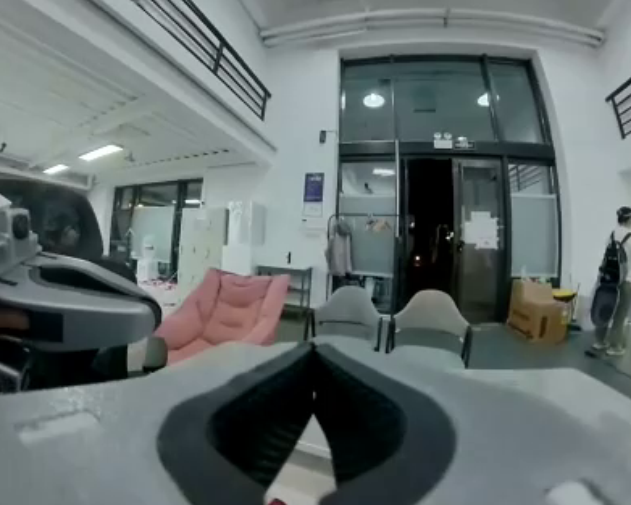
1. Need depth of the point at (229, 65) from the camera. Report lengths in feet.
approx. 8.7 feet
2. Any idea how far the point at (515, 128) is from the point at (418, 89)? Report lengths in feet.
approx. 5.9 feet
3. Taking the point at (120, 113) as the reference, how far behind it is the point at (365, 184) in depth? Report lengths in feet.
approx. 4.9 feet
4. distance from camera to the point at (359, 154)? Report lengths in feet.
approx. 12.0 feet
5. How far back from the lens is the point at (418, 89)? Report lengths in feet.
approx. 11.3 feet
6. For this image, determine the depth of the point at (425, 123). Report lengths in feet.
approx. 11.3 feet
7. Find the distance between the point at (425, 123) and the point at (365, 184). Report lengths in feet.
approx. 4.8 feet
